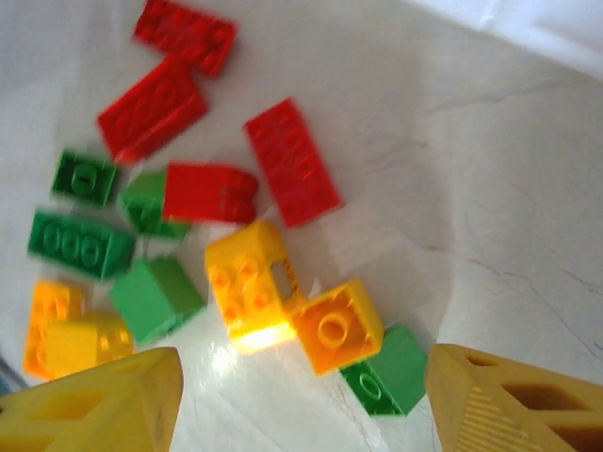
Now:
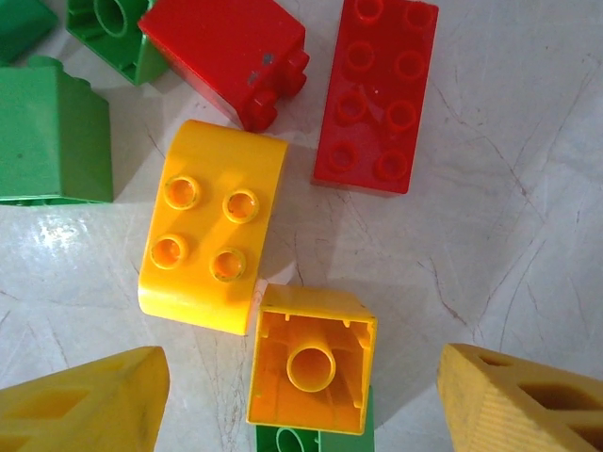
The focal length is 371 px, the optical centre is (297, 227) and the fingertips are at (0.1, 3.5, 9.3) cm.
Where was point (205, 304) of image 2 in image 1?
[264, 329]
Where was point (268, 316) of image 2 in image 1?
[294, 317]
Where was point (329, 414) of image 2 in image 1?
[356, 350]
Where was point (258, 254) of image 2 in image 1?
[272, 287]
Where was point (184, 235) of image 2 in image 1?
[234, 300]
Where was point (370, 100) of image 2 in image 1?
[288, 169]
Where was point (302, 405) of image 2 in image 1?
[341, 353]
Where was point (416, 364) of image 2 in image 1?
[430, 294]
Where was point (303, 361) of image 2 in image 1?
[328, 330]
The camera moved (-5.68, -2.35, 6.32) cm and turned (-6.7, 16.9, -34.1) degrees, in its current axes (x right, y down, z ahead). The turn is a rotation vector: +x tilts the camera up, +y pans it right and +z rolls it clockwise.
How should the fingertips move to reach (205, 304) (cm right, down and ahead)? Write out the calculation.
Same point in image 1: (264, 329)
Lens distortion: small
With the camera's turn undone = (264, 329) rotated by (6.7, -16.9, 34.1) degrees = (111, 221)
Parallax in x = 111 - 205 = -94 px
Pixels from centre = 111 - 297 = -186 px
Depth = (focal length · move right - pixels from centre · move ahead) / parallax = (371 · (-5.68) - (-186) · 6.32) / (-94) = (-2107.28 - (-1175.52)) / (-94) = -931.76 / (-94) = 9.9 cm
Right of the camera = (x - centre x) · depth / focal length = (205 - 297) · 9.9 / 371 = -2.5 cm
Down from the camera = (y - centre y) · depth / focal length = (304 - 227) · 9.9 / 371 = 2.1 cm
From the fingertips = (right, down, depth) - fingertips = (-2.5, 2.1, 9.9) - (0.1, 3.5, 9.3) = (-2.6, -1.4, 0.6) cm
If I closed now, would that point be between the fingertips? maybe
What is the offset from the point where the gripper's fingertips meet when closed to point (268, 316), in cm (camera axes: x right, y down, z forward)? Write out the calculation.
Same point in image 1: (294, 317)
Lens distortion: small
With the camera's turn undone = (294, 317) rotated by (6.7, -16.9, 34.1) degrees = (148, 228)
Parallax in x = 148 - 268 = -120 px
Pixels from centre = 148 - 297 = -149 px
Depth = (focal length · move right - pixels from centre · move ahead) / parallax = (371 · (-5.68) - (-149) · 6.32) / (-120) = (-2107.28 - (-941.68)) / (-120) = -1165.6 / (-120) = 9.7 cm
Right of the camera = (x - centre x) · depth / focal length = (268 - 297) · 9.7 / 371 = -0.8 cm
Down from the camera = (y - centre y) · depth / focal length = (316 - 227) · 9.7 / 371 = 2.3 cm
From the fingertips = (right, down, depth) - fingertips = (-0.8, 2.3, 9.7) - (0.1, 3.5, 9.3) = (-0.9, -1.2, 0.4) cm
If I closed now, would that point be between the fingertips? maybe
